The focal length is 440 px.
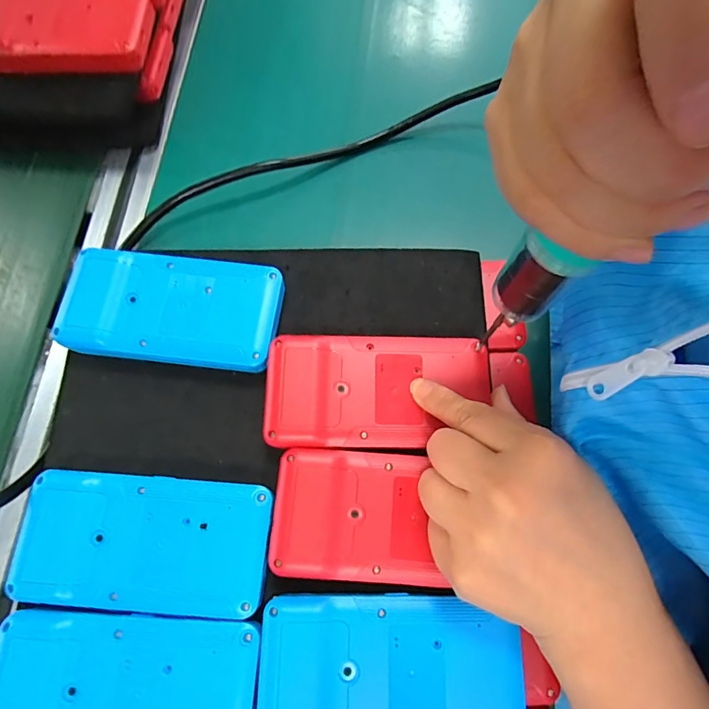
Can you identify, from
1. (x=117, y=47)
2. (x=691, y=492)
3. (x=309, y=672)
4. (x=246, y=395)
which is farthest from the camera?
(x=117, y=47)

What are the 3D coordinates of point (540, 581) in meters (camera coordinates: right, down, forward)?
(0.072, 0.088, 0.162)

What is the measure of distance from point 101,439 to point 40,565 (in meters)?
0.07

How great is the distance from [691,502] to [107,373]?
297 millimetres

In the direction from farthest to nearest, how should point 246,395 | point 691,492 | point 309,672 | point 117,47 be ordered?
point 117,47 → point 246,395 → point 309,672 → point 691,492

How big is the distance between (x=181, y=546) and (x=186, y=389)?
3.43 inches

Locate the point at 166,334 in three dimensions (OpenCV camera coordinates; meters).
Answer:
(-0.103, -0.010, 0.255)

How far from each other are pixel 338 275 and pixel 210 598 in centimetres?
18.9

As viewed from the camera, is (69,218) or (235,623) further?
(69,218)

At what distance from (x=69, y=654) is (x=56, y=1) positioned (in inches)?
17.14

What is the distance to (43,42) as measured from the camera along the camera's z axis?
1.143 ft

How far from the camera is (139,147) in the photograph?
370 millimetres

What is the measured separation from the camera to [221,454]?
0.24m

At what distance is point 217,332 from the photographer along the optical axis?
25.3 cm

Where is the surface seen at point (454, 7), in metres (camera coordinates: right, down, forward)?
(0.277, -0.942, 1.285)

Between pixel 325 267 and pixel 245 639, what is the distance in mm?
206

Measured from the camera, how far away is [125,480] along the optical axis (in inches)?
9.05

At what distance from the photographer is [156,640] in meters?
0.20

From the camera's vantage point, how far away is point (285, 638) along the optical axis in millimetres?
197

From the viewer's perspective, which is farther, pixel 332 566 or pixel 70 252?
pixel 70 252

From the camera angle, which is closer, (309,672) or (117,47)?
(309,672)

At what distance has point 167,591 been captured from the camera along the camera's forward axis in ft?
0.69

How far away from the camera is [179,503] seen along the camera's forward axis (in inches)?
8.72
